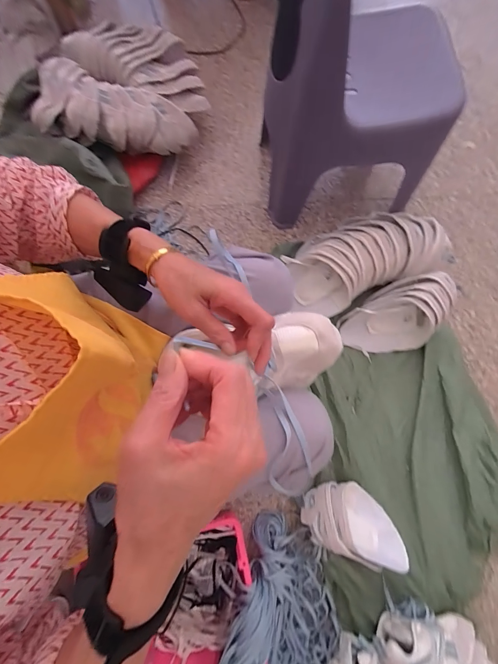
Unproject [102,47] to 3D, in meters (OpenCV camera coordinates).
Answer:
(-0.388, -0.751, 0.817)

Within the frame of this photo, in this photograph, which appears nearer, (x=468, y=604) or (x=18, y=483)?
(x=18, y=483)

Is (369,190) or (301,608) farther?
(369,190)

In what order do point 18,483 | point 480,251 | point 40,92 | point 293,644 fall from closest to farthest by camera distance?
1. point 18,483
2. point 293,644
3. point 40,92
4. point 480,251

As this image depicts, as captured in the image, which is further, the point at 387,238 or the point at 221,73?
the point at 221,73

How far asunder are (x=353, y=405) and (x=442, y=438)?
0.235 meters

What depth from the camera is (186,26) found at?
0.994 m

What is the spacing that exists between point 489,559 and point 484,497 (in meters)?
0.169

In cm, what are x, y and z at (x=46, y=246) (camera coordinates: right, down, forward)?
(-23.1, -9.8, 35.3)

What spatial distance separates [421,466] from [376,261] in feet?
1.763

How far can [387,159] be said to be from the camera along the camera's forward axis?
0.703 metres

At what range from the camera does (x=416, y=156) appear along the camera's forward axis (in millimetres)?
675

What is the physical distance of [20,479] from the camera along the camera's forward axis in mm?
214

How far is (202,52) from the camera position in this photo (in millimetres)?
970

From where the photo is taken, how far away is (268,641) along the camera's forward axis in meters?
0.644

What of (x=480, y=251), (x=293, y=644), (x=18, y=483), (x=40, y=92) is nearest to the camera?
(x=18, y=483)

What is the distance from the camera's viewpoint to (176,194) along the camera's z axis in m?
0.947

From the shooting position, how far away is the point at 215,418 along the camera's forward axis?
172mm

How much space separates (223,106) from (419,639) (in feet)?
4.733

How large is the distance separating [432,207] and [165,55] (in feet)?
2.815

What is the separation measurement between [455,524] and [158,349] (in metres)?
0.857

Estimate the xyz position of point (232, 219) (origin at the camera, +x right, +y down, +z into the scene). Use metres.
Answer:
(-0.051, -0.341, 0.935)

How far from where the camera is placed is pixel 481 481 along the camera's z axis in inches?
30.05
